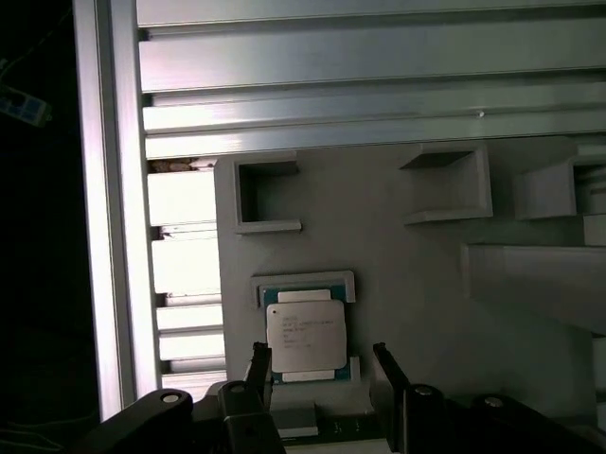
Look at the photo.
Compute the depth of the grey fixture plate located at 398,285 in camera coordinates.
Options: 0.324 metres | 0.218 metres
0.218 metres
From the viewpoint of this shot, is the cpu located at 305,337 under 0.34 metres away?
Options: No | Yes
Yes
the surface at 487,296 further than 0.12 metres from cam
Options: Yes | No
Yes
